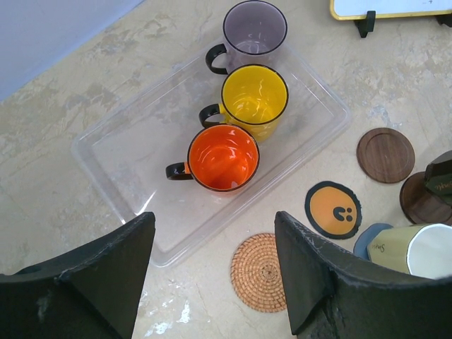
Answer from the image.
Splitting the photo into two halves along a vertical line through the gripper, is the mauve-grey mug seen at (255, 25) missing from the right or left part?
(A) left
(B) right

A

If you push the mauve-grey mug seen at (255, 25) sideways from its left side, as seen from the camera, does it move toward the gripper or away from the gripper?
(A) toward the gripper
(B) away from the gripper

B

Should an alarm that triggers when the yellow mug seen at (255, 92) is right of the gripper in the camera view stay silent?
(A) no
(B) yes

A

